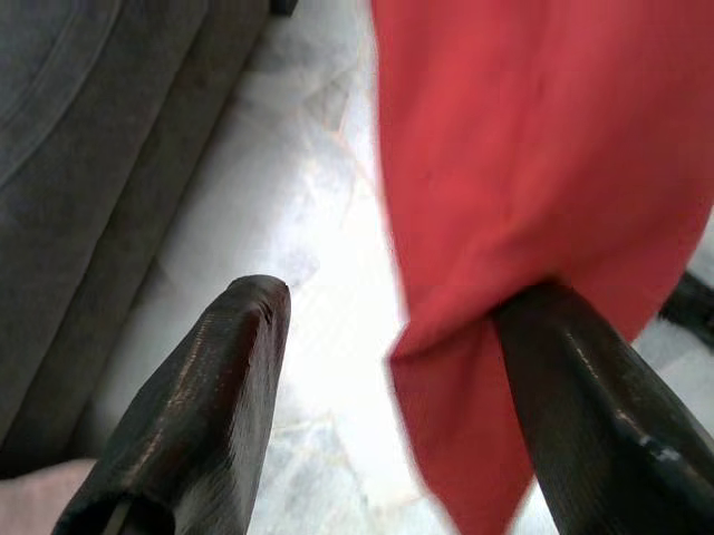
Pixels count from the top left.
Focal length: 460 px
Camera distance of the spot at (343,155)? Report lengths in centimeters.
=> 79.9 cm.
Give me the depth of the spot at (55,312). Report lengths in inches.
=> 23.6 in.
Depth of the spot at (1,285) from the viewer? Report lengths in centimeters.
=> 52.5 cm.
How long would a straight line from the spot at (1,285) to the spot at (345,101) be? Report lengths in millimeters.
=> 587 mm.
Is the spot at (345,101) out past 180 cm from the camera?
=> No.
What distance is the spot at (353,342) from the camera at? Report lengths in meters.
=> 0.733 m.
